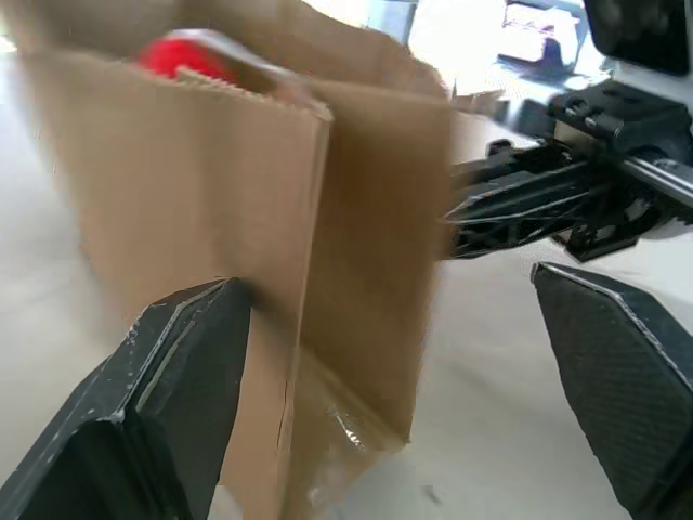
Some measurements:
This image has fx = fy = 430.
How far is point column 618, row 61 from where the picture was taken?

15.4 cm

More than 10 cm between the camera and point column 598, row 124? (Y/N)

Y

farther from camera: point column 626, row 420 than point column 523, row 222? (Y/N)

N

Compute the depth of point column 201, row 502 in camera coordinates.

6.6 cm

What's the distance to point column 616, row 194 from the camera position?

15.1 cm

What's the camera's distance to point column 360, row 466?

16.1 cm

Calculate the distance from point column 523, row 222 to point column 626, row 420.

8.7 cm

